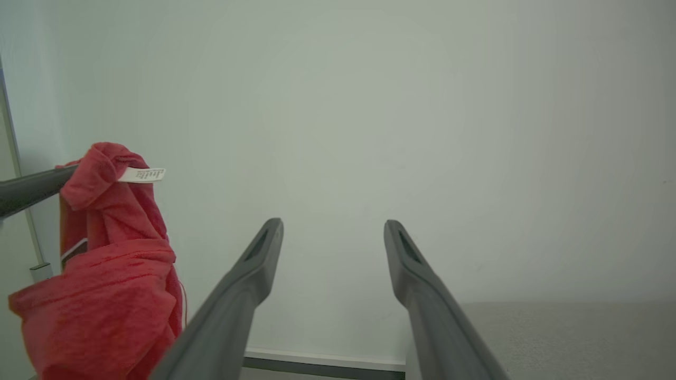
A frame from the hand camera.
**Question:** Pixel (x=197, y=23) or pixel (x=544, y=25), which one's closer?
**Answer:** pixel (x=544, y=25)

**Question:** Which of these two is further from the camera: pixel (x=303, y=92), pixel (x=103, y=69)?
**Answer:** pixel (x=103, y=69)

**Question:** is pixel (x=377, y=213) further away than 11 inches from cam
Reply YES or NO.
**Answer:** YES

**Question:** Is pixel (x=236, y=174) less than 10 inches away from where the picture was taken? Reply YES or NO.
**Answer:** NO

